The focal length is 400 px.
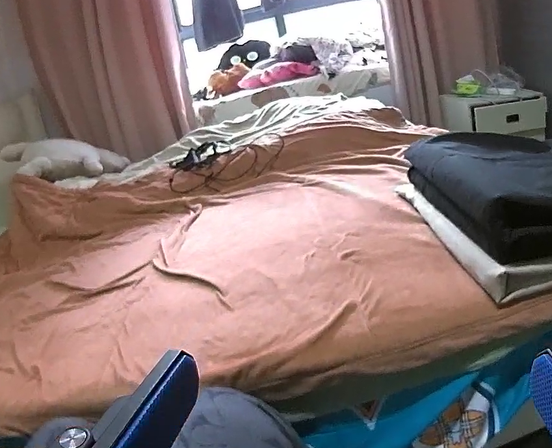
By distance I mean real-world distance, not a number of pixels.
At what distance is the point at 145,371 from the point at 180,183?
846mm

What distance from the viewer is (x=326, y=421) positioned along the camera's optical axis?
0.503 metres

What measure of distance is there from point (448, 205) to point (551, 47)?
145.7cm

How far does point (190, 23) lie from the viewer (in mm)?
2271

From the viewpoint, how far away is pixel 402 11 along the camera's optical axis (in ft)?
5.615

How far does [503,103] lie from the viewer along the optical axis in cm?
151.5

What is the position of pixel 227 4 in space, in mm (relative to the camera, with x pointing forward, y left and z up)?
(2186, 353, 1323)

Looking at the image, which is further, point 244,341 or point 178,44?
point 178,44

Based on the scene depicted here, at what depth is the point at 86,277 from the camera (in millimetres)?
898

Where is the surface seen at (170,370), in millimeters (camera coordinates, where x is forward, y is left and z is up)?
(103, 30, -39)

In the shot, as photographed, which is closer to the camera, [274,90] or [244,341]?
[244,341]

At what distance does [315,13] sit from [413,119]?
127.0cm

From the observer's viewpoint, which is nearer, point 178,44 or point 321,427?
point 321,427

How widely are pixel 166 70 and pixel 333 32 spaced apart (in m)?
0.967

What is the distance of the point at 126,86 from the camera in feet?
6.245

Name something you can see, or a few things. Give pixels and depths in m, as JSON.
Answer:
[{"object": "folded black garment", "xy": [533, 194], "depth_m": 0.398}]

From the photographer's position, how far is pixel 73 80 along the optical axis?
6.199 feet

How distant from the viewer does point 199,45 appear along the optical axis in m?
2.185
